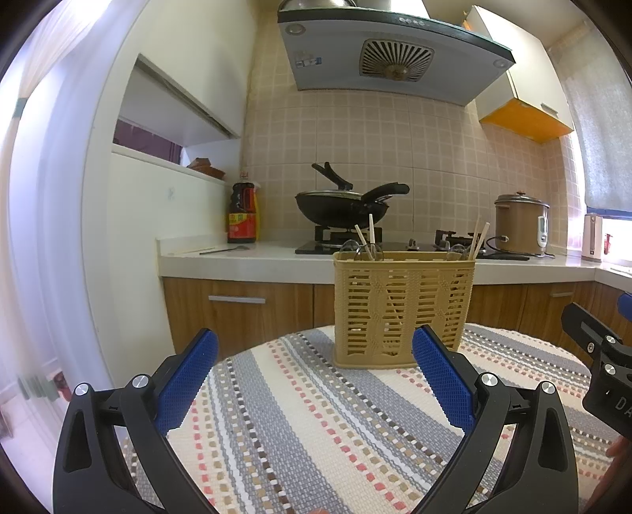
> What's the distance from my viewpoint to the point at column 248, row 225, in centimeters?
Roughly 91 centimeters
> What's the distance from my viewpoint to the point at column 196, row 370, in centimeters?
Roughly 9 centimeters
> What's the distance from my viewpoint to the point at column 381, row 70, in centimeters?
Roughly 79 centimeters
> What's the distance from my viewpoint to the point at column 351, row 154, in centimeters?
Roughly 102 centimeters
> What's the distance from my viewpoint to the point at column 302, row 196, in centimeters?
Roughly 73 centimeters
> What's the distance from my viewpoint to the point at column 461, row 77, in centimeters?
Roughly 70 centimeters
